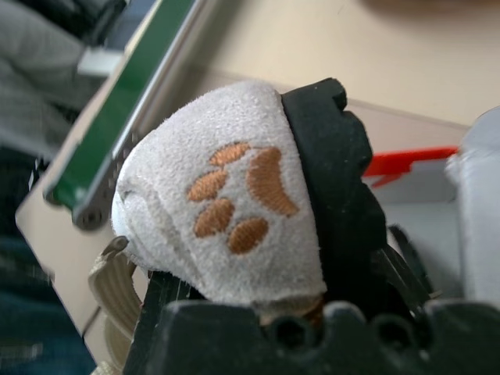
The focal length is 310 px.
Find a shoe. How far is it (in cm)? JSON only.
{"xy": [226, 234], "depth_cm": 6.1}
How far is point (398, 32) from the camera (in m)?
0.30
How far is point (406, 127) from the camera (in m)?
0.26
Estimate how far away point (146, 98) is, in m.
0.36
